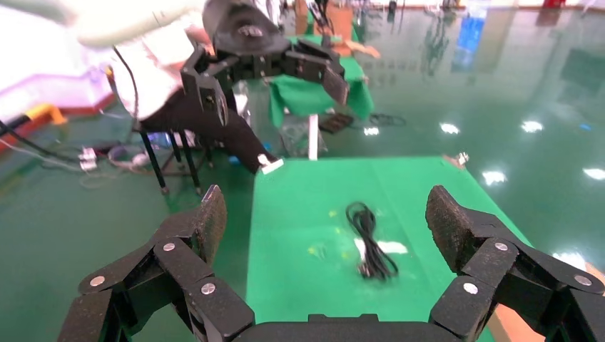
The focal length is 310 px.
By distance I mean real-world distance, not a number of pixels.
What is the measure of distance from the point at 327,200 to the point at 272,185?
15.6 cm

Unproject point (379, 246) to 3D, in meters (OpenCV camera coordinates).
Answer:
(0.157, 0.152, 0.654)

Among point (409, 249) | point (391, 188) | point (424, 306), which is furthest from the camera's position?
point (391, 188)

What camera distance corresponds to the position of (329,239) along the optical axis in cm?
67.9

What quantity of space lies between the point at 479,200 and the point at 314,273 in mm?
480

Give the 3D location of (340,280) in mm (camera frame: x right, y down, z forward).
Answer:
(69, 203, 594)

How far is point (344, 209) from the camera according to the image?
29.92 inches

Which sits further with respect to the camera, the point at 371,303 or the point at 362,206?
the point at 362,206

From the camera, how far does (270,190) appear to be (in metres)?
0.821

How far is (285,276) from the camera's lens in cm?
60.4

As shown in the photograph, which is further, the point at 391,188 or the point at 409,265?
the point at 391,188

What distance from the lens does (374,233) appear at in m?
0.692

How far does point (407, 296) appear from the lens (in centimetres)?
56.3

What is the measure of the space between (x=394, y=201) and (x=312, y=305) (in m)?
0.350

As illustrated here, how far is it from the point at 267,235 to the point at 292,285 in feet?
0.466

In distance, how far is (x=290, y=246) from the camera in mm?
663

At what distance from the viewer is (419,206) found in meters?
0.766

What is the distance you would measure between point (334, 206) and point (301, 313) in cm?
29.0

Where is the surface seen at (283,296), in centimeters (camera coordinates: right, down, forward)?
(-3.8, 22.2, 56.7)

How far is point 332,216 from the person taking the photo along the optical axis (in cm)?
73.8

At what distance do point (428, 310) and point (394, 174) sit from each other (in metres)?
0.418

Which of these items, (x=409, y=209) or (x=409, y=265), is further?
(x=409, y=209)

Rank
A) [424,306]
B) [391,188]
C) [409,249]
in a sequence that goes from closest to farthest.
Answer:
[424,306] → [409,249] → [391,188]
